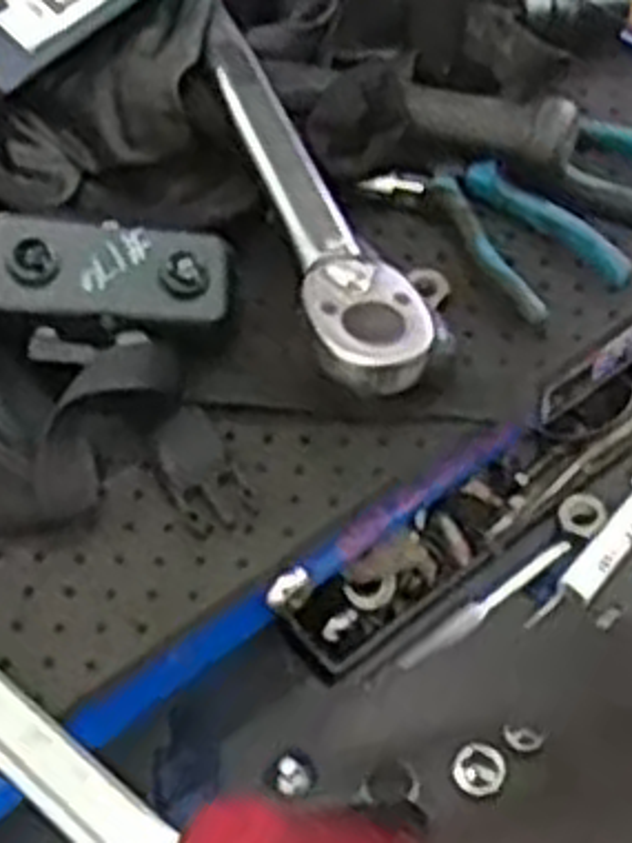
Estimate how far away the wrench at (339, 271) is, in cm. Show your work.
Opposite edges: (211, 9), (451, 352)
Actual size across the view ≈ 17.8 cm
Size in the image = √((451 - 211)² + (352 - 9)²) = 419 px
Focal length ≈ 1400 px
Depth = focal length · actual size / size in the image = 1400 · 17.8 / 419 = 59.5 cm
